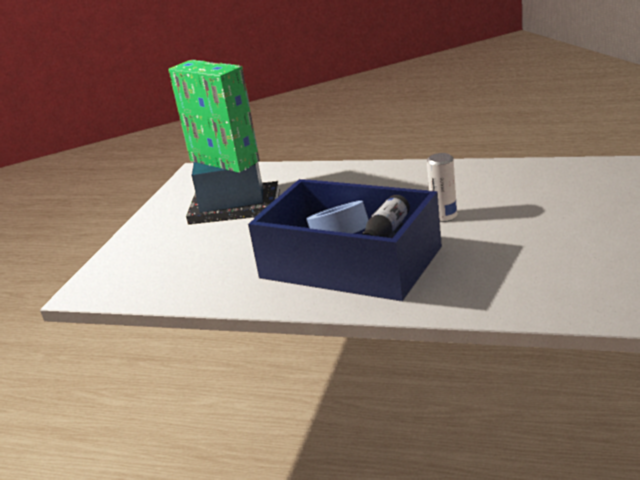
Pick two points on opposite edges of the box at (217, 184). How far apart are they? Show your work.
Actual span: about 14.7 cm
Opposite edges: (194, 188), (260, 177)
Span in pixels = sqrt((260 - 194)^2 + (188 - 177)^2) = 67 px
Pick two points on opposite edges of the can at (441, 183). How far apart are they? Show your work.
Actual span: about 14.0 cm
Opposite edges: (439, 153), (444, 221)
Span in pixels = sqrt((444 - 439)^2 + (221 - 153)^2) = 68 px
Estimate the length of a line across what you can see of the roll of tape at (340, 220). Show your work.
Actual span: about 9.8 cm
Opposite edges: (315, 228), (365, 213)
Span in pixels = sqrt((365 - 315)^2 + (228 - 213)^2) = 52 px
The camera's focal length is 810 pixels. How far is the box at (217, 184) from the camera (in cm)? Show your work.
Depth = focal length * actual span / span in pixels = 810 * 14.7 / 67 = 177.7 cm
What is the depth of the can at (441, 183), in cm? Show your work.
Depth = focal length * actual span / span in pixels = 810 * 14.0 / 68 = 166.8 cm
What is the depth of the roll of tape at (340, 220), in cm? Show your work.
Depth = focal length * actual span / span in pixels = 810 * 9.8 / 52 = 152.7 cm
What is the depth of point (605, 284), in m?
1.385
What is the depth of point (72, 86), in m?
4.490
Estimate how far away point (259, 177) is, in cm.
182.2
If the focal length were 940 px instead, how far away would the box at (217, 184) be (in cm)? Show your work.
Depth = focal length * actual span / span in pixels = 940 * 14.7 / 67 = 206.2 cm
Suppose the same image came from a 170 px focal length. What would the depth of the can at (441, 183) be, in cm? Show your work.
Depth = focal length * actual span / span in pixels = 170 * 14.0 / 68 = 35.0 cm
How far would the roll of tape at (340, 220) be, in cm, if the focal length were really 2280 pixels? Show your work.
Depth = focal length * actual span / span in pixels = 2280 * 9.8 / 52 = 429.7 cm
